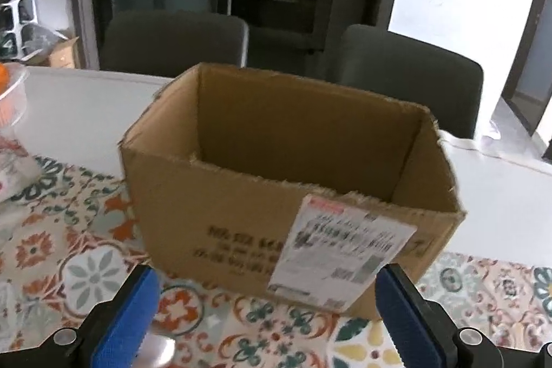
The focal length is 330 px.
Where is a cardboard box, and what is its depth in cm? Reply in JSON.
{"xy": [227, 152], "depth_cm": 37.6}
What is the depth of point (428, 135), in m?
0.27
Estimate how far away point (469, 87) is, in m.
0.65
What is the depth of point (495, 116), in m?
2.44
